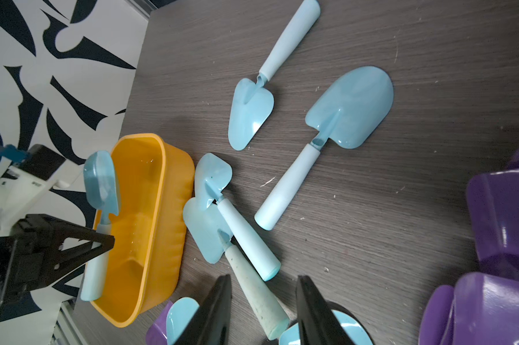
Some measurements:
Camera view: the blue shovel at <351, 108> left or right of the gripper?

Right.

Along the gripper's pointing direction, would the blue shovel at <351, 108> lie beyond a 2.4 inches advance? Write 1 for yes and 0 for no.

1

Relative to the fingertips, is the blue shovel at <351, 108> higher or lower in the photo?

Higher.

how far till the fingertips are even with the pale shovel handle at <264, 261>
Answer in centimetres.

Roughly 8.7 centimetres.

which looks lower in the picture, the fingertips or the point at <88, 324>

The point at <88, 324>.

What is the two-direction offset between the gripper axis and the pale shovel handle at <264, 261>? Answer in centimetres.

0.4 centimetres left; 8.5 centimetres down.

